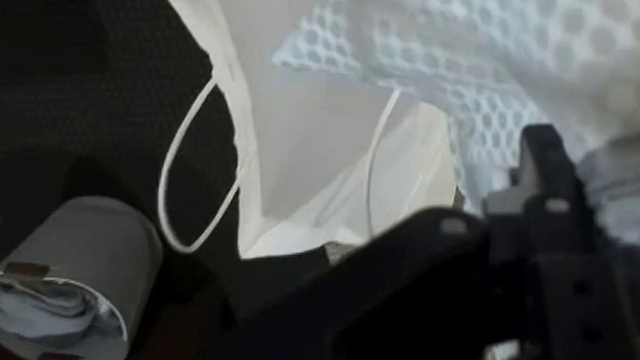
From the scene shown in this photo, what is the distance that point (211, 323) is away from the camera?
232.4cm

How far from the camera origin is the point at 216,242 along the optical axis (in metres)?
2.245

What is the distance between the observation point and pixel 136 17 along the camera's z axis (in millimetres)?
1869

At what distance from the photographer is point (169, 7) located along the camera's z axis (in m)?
1.827

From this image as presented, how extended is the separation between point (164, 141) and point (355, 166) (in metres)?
1.613

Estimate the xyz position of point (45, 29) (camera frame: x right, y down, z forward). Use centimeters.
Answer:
(-67.0, -37.9, 195.8)

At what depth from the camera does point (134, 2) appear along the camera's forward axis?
1.842 metres

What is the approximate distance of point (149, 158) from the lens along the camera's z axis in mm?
2138

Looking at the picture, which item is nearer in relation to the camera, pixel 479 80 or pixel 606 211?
pixel 606 211

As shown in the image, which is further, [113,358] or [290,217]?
[113,358]

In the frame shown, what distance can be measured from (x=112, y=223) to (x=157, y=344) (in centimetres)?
36.8

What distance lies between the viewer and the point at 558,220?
4.71 inches

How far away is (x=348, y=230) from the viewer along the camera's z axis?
21.04 inches

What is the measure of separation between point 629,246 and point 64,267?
80.29 inches

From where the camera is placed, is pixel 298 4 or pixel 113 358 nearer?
pixel 298 4

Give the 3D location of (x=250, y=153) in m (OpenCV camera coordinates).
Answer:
(-0.042, -0.017, 0.481)

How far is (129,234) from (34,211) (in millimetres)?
346
